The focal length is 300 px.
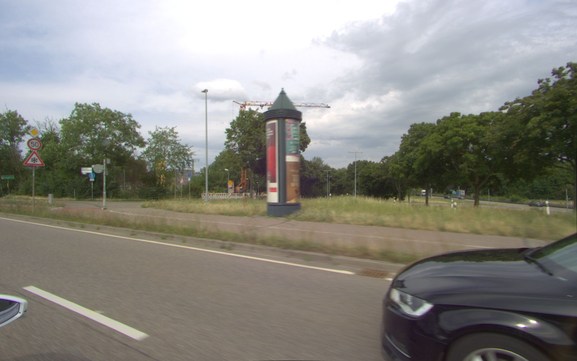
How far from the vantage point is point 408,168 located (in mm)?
55780

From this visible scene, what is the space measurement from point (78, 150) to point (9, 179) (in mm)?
7487

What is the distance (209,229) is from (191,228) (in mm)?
566

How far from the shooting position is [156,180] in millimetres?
38376

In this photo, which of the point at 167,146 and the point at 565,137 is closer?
the point at 565,137

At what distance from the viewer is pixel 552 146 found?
91.2 ft

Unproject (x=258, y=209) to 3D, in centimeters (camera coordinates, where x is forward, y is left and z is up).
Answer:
(1437, 149, -137)

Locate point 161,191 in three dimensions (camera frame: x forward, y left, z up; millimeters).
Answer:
(38128, 16453, -1303)

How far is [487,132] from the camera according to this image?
31.0 metres

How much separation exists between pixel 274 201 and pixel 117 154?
28028 mm

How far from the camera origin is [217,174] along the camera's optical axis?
78309 millimetres

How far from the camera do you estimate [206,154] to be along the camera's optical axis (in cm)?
2232

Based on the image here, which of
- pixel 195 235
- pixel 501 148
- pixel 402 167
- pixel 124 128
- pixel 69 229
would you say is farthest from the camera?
pixel 402 167

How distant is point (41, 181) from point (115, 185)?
25.3ft

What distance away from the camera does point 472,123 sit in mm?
34141

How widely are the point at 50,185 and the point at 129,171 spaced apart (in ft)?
26.0

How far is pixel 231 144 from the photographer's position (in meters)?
38.3

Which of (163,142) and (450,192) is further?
(450,192)

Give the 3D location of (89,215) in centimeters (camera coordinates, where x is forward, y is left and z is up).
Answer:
(1350, 913, -154)

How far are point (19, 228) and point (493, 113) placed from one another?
43694mm

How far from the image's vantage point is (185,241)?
8.21 m

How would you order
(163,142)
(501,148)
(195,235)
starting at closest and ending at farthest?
(195,235) < (501,148) < (163,142)

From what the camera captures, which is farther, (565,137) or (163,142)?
(163,142)
